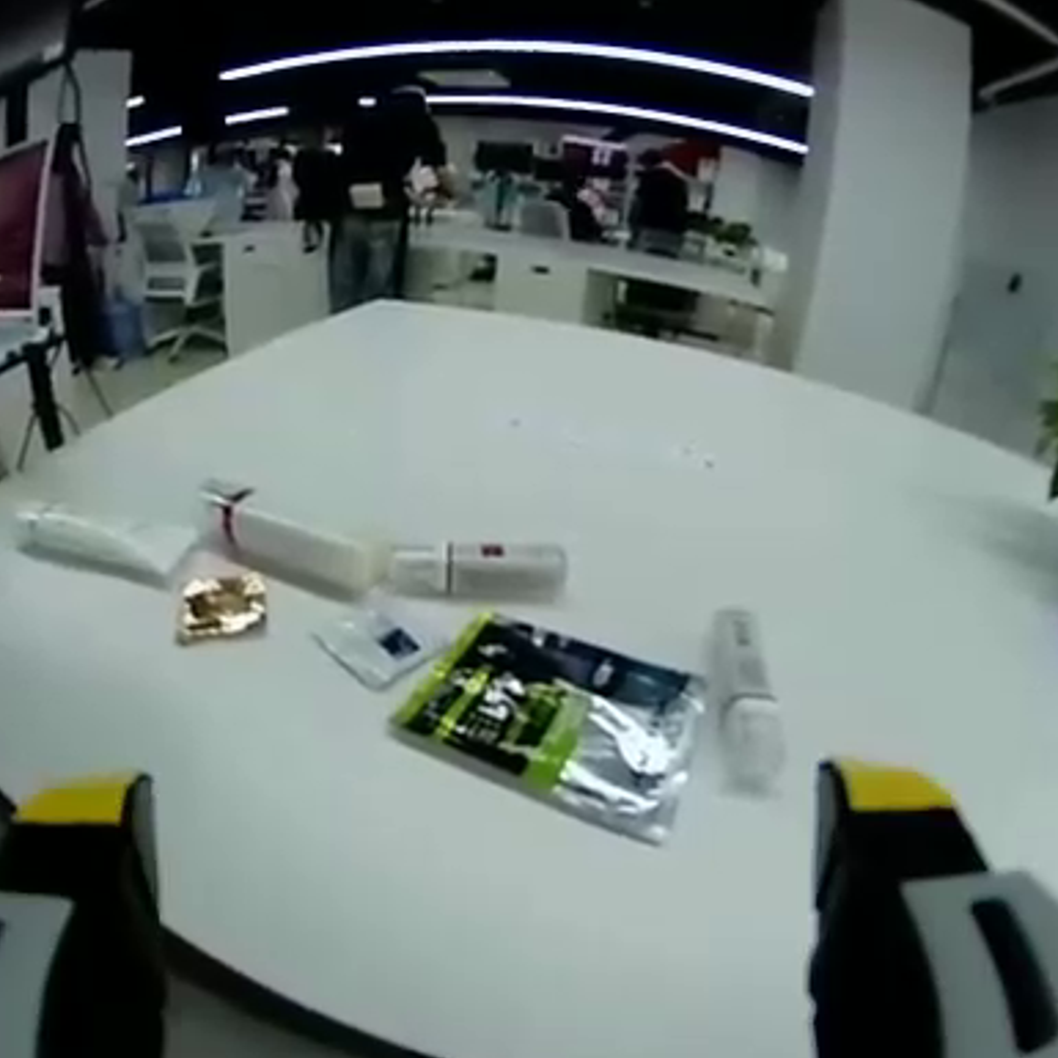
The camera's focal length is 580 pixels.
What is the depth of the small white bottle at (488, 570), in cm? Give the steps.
True size: about 12.2 cm
Edges: (388, 570), (564, 570)
Size in the image = 564 - 388 = 176 px
Depth = focal length * true size / size in the image = 580 * 12.2 / 176 = 40.2 cm
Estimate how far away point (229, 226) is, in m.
2.974
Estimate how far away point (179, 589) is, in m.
0.375
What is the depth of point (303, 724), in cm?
29.2
